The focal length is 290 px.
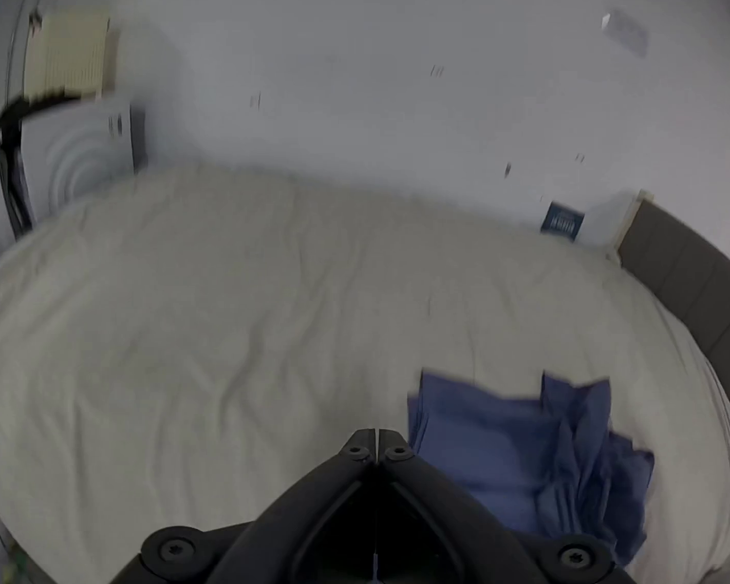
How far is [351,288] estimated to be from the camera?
1.494 feet

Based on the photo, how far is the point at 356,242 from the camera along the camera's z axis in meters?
0.585

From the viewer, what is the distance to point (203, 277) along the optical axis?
1.378 feet

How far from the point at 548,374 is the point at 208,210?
2.480ft

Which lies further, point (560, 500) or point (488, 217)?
point (488, 217)

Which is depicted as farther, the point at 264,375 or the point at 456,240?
the point at 456,240

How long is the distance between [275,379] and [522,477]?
0.972 ft

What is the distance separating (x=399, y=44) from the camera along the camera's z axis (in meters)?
0.749

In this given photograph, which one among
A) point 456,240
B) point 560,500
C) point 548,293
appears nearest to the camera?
point 560,500

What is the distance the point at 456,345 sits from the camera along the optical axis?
39.6 cm

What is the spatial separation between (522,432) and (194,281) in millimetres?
506

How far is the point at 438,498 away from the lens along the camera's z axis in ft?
0.200

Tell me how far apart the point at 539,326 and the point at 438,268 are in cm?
22.1

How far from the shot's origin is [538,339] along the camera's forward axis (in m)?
0.433

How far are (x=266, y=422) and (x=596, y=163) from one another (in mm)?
1312

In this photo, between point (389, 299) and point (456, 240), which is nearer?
point (389, 299)

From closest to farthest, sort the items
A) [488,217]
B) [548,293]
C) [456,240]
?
1. [548,293]
2. [456,240]
3. [488,217]

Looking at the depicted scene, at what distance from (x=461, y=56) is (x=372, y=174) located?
1.783 feet

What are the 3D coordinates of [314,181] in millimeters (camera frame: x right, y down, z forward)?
(-167, -361, 902)

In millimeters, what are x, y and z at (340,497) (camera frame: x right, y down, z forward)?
(-7, 54, 65)

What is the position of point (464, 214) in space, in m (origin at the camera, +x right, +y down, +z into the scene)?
(0.319, -0.253, 0.894)

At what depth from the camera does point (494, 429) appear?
294mm

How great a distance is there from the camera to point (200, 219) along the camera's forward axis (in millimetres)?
574
